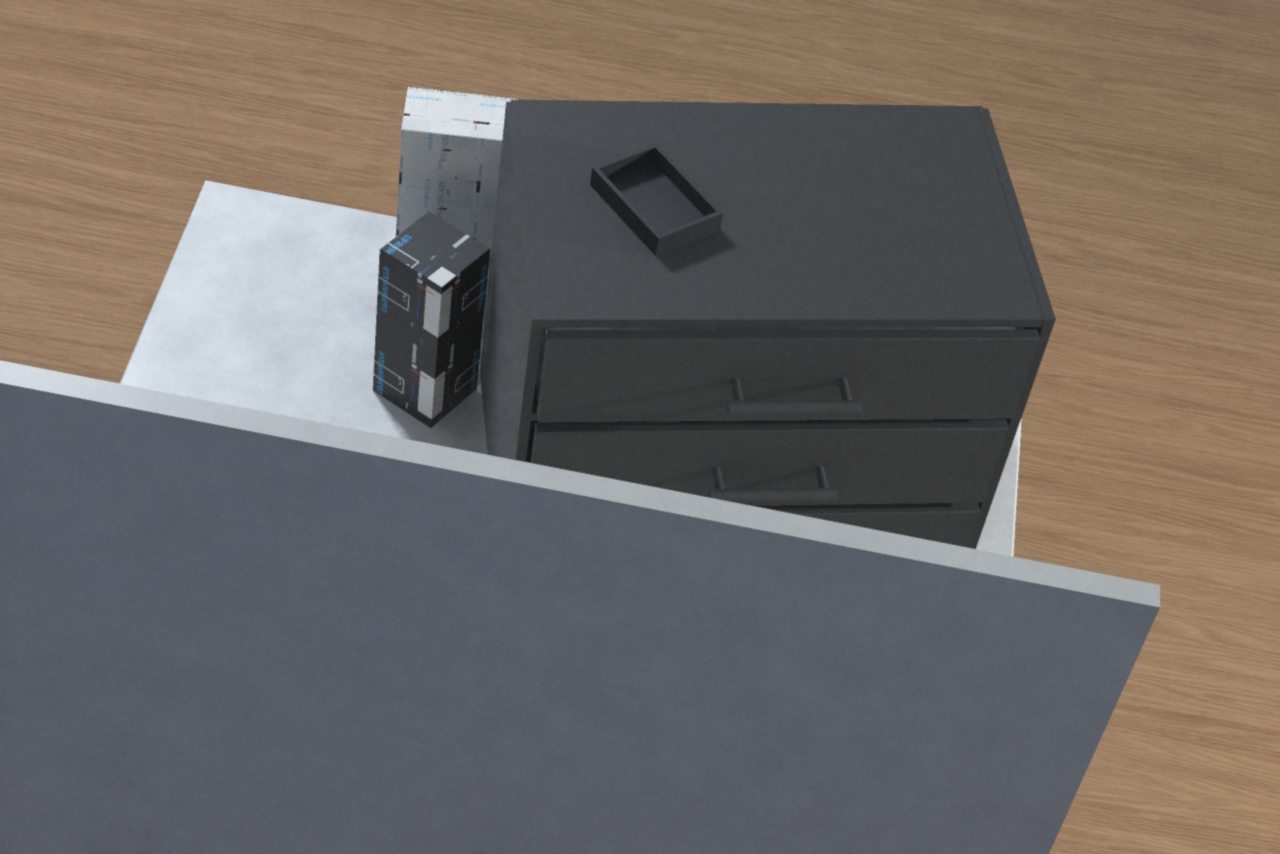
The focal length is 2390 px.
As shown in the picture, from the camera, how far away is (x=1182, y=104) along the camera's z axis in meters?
4.025

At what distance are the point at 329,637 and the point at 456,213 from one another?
64.8 cm

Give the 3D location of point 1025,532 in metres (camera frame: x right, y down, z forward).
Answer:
(0.539, 0.147, 3.338)

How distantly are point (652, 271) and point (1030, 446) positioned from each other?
156.4 centimetres

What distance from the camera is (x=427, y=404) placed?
2.297 m

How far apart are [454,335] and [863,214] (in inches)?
16.57

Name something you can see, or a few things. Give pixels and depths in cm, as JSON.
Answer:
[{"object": "box", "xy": [429, 318], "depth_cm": 221.5}]

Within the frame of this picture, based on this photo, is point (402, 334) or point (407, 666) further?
point (402, 334)

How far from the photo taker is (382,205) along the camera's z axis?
363.1 centimetres

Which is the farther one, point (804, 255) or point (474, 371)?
point (474, 371)

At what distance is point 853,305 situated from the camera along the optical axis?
1.996 m

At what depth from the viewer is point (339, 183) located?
3.653 meters

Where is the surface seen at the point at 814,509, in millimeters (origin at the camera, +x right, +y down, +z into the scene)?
(158, 75, 2157)

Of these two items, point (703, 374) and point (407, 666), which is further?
point (703, 374)

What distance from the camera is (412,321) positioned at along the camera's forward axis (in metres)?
2.234

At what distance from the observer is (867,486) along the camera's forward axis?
2132 millimetres

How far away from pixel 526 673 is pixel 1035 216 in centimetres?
216.9

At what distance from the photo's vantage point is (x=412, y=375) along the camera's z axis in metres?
2.285
